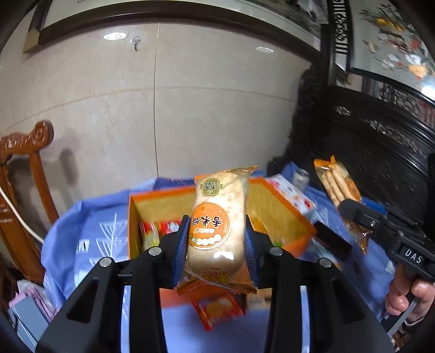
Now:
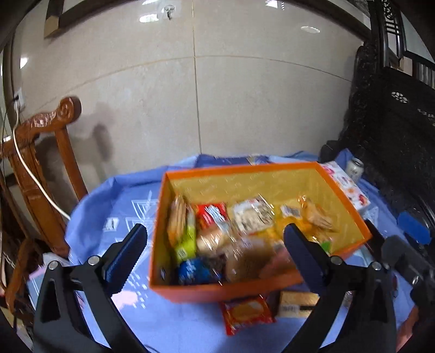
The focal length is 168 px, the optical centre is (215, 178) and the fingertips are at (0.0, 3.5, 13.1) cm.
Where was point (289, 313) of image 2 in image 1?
[257, 305]
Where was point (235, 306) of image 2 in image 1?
[207, 305]
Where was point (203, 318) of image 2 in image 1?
[180, 319]
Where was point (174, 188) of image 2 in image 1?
[138, 209]
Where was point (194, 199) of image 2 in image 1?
[156, 218]
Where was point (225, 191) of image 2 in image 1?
[182, 208]
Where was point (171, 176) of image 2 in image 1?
[136, 198]
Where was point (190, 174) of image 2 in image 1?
[152, 196]
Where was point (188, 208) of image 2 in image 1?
[152, 225]
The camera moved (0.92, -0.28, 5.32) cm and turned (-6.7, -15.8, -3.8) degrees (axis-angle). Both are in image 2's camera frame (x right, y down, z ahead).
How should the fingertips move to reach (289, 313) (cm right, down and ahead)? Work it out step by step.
In image 1: (257, 305)
Lens distortion: too large to triangulate
Depth ≈ 18.1 cm
Right of the camera ≈ 11.9 cm
Down from the camera ≈ 21.5 cm
From the fingertips = (right, down, depth) - fingertips = (11.9, 21.5, 18.1) - (0.0, 3.5, 13.1) = (11.9, 18.0, 5.0) cm
Is that point where the fingertips would close? no
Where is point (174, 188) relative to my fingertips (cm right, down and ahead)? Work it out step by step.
In image 1: (138, 209)
Lens distortion: too large to triangulate
Depth ≈ 33.6 cm
Right of the camera = (x - centre x) · depth / focal length = (174 - 215) · 33.6 / 168 = -8.2 cm
Down from the camera = (y - centre y) · depth / focal length = (188 - 178) · 33.6 / 168 = 2.0 cm
From the fingertips = (right, down, depth) - fingertips = (-8.2, 2.0, 33.6) - (0.0, 3.5, 13.1) = (-8.2, -1.5, 20.5) cm
Is that point where the fingertips would close? no
